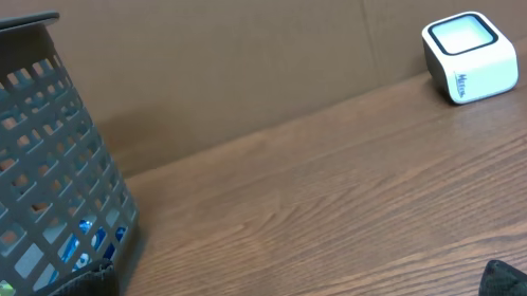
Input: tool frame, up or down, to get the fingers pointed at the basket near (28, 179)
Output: To aim directly at the basket near (28, 179), the end effector must shift, in its own frame, down.
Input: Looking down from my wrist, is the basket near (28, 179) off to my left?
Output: Yep
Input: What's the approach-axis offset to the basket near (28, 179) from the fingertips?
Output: Depth-wise, along the approach, the basket near (28, 179) lies in front of the fingers by 6.7 in.
